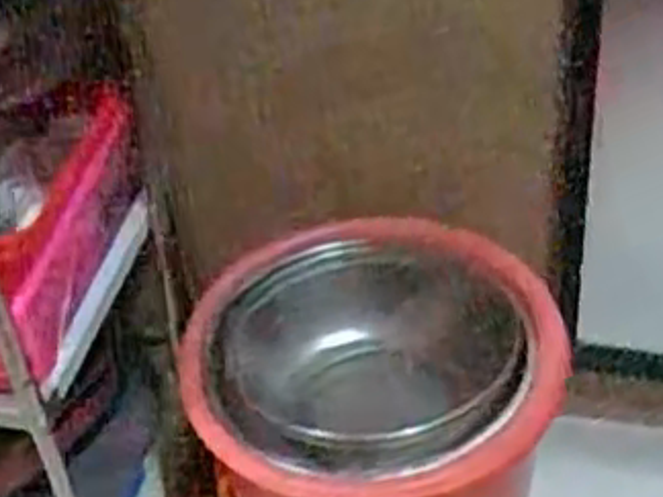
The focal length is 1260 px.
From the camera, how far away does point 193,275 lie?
116.5 centimetres

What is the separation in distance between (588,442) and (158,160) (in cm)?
59.1

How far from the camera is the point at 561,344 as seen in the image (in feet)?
3.541

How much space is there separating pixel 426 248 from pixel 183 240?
217mm

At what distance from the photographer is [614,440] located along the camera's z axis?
133.6 centimetres

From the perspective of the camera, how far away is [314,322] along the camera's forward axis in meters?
1.176

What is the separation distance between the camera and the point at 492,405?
98.3 cm

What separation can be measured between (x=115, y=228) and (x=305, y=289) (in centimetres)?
19.1

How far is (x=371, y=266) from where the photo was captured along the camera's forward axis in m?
1.131

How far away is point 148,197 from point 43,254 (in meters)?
0.098

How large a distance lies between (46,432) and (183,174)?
0.253 m

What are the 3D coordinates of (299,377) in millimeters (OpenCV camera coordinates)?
(-31, 123, 1201)

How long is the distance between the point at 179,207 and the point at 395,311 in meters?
0.223

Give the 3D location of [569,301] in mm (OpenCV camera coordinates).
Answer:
(237, 53, 1264)

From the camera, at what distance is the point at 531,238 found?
1.185 m

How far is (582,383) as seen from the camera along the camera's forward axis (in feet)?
4.403

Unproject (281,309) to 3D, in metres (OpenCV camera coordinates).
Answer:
(-0.047, 0.057, 1.167)

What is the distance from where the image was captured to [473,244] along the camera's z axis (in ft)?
3.648
